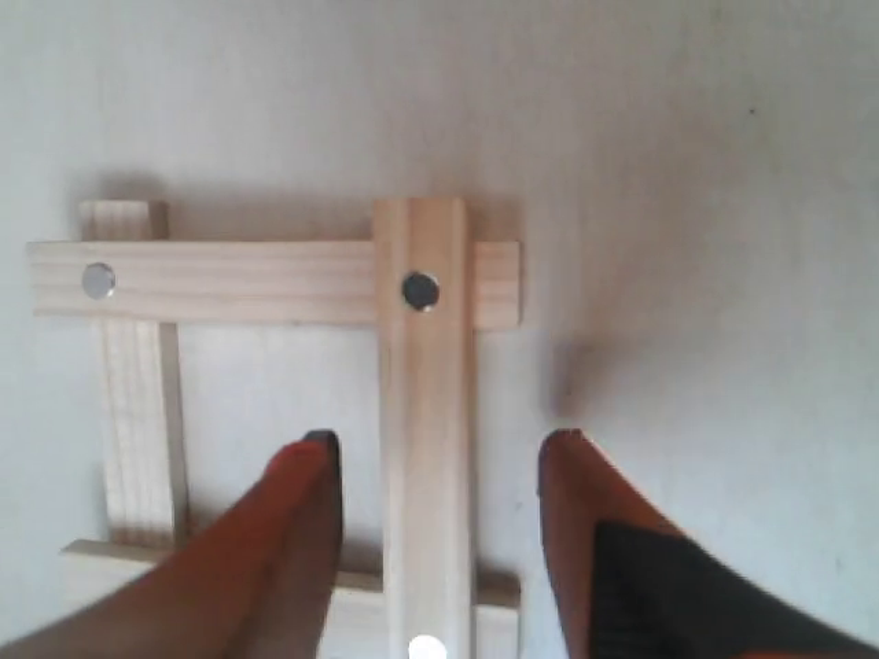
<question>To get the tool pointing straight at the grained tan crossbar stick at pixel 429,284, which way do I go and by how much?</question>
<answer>Left 0.1 in; up 1.2 in</answer>
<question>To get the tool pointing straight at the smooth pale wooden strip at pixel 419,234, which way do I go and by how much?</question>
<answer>Left 0.2 in; up 1.6 in</answer>
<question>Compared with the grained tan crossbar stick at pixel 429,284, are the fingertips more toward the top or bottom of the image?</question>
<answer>Bottom</answer>
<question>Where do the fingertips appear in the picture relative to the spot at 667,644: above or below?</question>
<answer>Above</answer>
